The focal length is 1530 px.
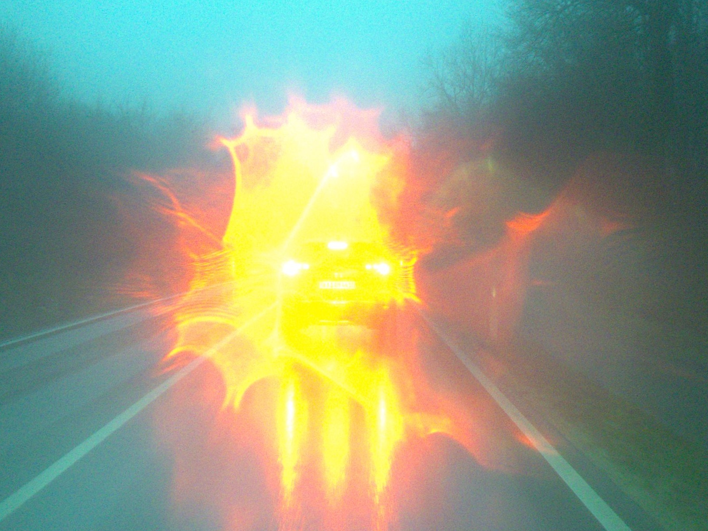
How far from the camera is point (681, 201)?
4359 centimetres

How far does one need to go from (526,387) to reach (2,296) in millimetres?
11302

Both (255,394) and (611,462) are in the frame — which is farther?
(255,394)

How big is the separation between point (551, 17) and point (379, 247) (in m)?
22.8

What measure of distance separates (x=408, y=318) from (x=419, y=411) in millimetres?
1286

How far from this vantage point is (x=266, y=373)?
21228 millimetres

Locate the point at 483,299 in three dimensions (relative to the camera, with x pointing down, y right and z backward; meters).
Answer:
(0.54, 2.04, -24.14)

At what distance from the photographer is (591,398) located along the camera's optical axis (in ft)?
50.5

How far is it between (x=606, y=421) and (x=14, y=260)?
13.8 m

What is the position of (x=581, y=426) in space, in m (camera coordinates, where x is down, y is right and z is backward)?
(1.35, 1.92, -12.87)

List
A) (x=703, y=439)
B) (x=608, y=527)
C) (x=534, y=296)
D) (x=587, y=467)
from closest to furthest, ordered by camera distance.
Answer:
(x=608, y=527)
(x=587, y=467)
(x=703, y=439)
(x=534, y=296)

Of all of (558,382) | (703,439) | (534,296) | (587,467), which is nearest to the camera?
(587,467)

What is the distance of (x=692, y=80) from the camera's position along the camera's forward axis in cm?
4311

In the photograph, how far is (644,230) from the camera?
43759 millimetres

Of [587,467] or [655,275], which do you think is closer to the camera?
[587,467]

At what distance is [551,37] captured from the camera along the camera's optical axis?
43054 mm

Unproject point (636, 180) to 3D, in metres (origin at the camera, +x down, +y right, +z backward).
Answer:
(-2.42, 8.10, -43.75)

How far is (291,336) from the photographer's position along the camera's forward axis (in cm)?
2127

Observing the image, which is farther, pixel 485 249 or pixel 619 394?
pixel 485 249

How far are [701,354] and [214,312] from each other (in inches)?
294

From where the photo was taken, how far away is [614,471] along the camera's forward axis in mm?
10379

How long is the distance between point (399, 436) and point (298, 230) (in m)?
3.17

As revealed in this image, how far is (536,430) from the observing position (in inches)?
476
